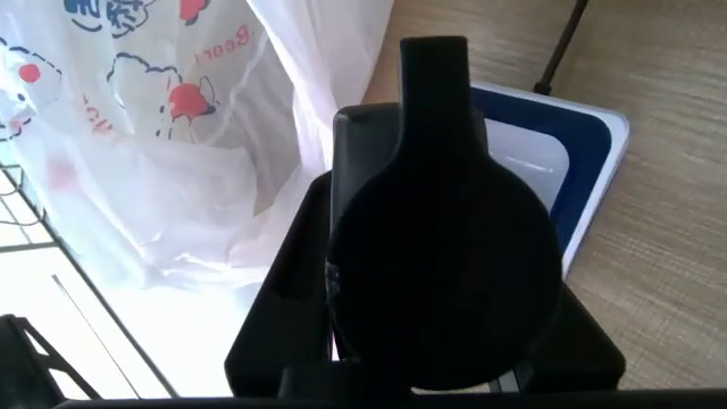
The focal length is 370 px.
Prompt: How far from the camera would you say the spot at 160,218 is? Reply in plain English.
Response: Roughly 31.1cm from the viewpoint.

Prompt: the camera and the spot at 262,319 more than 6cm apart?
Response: Yes.

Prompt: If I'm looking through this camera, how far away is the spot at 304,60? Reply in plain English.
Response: 19.4cm, roughly.

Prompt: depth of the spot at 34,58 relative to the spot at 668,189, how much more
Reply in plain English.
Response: About 4.7cm further away.

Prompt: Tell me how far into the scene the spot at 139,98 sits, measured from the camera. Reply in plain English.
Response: It's 32.5cm away.

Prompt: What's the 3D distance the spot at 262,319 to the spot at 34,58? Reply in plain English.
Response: Best guess: 26.3cm.

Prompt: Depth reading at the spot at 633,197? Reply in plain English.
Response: 19.0cm.

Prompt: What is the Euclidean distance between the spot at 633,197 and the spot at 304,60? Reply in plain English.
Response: About 18.4cm.

